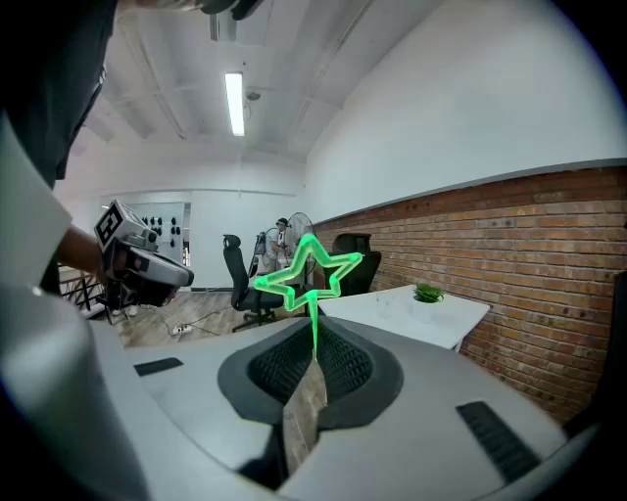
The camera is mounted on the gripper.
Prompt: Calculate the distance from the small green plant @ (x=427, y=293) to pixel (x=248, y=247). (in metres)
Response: Approximately 3.193 m.

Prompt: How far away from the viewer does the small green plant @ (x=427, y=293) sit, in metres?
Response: Approximately 0.517 m.

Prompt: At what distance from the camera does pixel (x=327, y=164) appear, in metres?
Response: Approximately 2.264 m.

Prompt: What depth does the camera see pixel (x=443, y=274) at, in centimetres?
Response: Approximately 82.0 cm.

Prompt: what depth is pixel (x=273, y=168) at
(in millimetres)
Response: Approximately 3209 mm.

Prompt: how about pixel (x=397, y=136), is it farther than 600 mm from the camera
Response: Yes.

